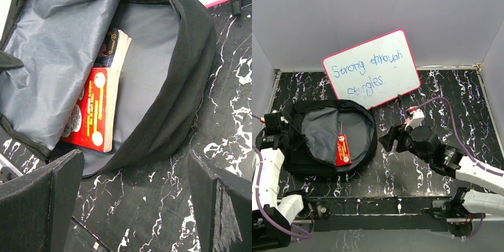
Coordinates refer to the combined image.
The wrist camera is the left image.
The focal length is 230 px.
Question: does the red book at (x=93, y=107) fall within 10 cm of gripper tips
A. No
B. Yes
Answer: A.

